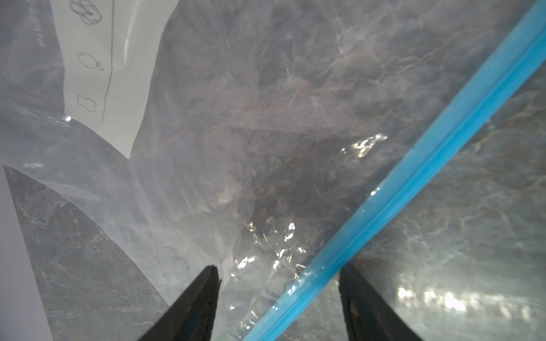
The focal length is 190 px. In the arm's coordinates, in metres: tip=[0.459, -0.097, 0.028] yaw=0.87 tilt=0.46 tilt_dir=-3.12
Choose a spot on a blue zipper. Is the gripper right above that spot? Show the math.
Blue zipper: pixel (413, 183)
Going straight down, the gripper lands at: (282, 261)
Gap right in the picture ≈ 0.057 m
Gap up in the picture ≈ 0.047 m
Picture right, in the arm's axes = (cos(yaw), sin(yaw)) = (cos(0.87), sin(0.87)) = (0.645, 0.764)
Picture up, in the arm's axes = (-sin(yaw), cos(yaw)) = (-0.764, 0.645)
Move = gap right × picture right + gap up × picture up = 0.057 × (0.645, 0.764) + 0.047 × (-0.764, 0.645) = (0.001, 0.074) m
Target = tip + move = (0.459, -0.097) + (0.001, 0.074) = (0.460, -0.023) m
Distance to move = √(0.001² + 0.074²) = 0.074 m
Lined up (within 0.02 m)? 0.074 ≥ 0.02, so no
